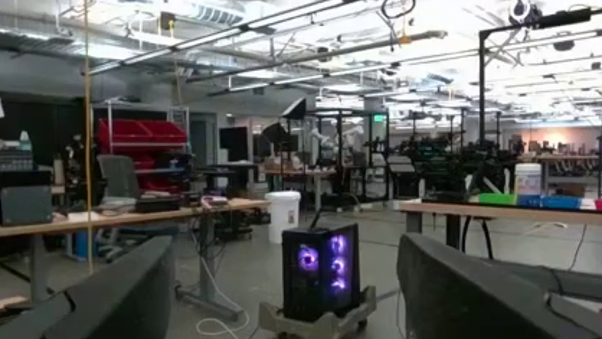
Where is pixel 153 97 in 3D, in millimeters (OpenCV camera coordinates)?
(-1491, -726, 4551)

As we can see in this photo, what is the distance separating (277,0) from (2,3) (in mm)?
2304

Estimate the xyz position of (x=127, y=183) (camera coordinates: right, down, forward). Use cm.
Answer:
(-103.3, 8.5, 266.4)

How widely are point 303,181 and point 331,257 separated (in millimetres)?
2391

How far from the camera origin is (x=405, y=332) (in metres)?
2.460

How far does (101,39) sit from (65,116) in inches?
33.03

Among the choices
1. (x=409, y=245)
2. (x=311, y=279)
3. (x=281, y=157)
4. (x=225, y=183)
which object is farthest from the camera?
(x=281, y=157)

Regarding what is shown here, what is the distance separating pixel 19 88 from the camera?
395.2cm

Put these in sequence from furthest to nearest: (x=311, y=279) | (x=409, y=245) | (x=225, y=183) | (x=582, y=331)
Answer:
(x=225, y=183), (x=311, y=279), (x=409, y=245), (x=582, y=331)

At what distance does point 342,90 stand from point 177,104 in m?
1.657

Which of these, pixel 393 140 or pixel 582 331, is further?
pixel 393 140

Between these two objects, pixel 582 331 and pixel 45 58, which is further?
pixel 45 58

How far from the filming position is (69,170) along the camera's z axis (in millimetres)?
3380

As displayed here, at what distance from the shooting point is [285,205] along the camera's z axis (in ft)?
13.147

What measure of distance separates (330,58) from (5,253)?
345.3cm

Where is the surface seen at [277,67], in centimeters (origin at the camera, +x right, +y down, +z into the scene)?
(-25.3, -102.7, 470.7)

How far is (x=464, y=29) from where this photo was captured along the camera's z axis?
182.18 inches

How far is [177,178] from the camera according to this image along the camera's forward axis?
3.217 m

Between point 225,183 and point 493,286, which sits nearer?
point 493,286

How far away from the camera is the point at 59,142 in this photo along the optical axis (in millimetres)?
3934

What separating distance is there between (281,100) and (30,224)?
325.6 centimetres

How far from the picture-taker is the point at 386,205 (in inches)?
184.72

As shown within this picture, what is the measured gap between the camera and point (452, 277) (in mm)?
88
